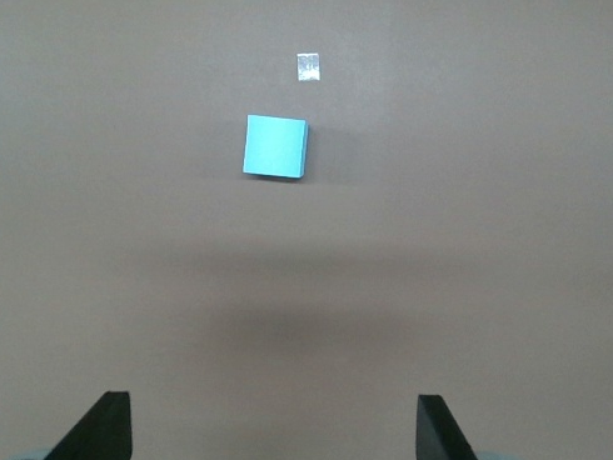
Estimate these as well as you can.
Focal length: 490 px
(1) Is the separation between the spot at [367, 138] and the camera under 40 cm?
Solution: no
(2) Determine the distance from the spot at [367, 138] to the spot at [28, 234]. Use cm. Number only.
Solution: 43.1
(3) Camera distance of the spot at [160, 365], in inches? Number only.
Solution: 24.3
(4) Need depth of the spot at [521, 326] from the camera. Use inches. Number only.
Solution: 23.4
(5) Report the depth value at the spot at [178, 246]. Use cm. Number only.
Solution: 59.4
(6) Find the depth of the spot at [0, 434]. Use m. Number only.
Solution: 0.632
